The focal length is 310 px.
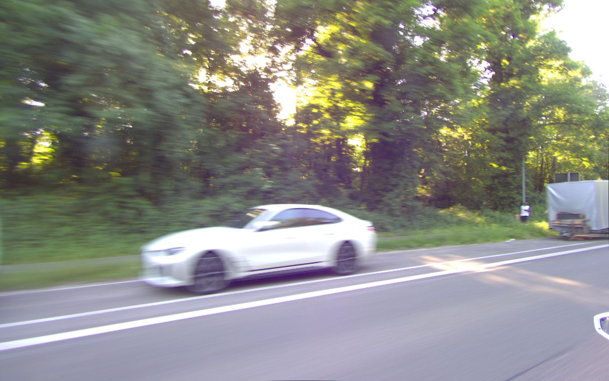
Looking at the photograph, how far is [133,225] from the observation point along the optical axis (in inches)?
426

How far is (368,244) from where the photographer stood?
7006 millimetres

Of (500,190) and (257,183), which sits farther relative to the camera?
(500,190)

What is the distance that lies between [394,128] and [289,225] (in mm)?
10585

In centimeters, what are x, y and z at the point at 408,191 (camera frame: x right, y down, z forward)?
(592, -6, 1817)

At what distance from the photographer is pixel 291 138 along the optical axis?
20073mm

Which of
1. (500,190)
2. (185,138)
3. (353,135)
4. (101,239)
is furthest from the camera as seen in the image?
(500,190)

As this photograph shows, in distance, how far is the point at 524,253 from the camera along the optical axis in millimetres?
8850

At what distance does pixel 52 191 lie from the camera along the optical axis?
11.3 meters

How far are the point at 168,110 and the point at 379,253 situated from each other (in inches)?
340

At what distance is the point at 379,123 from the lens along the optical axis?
15.5 m

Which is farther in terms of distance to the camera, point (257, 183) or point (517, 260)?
point (257, 183)

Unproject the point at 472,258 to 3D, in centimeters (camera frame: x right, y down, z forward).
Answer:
(438, 166, 827)

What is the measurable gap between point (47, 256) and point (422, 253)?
34.9ft

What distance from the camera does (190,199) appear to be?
42.8ft

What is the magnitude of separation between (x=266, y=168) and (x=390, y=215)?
23.5ft

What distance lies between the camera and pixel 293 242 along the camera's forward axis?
597 centimetres

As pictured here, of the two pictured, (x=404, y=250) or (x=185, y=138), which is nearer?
(x=404, y=250)

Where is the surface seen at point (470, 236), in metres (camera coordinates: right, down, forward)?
(6.57, 1.68, 12.56)

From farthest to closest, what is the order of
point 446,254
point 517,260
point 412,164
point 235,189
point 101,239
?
1. point 412,164
2. point 235,189
3. point 101,239
4. point 446,254
5. point 517,260

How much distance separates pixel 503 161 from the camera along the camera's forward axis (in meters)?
23.3

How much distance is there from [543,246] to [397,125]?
9.47 meters

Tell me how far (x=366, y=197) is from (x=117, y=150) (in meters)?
13.6
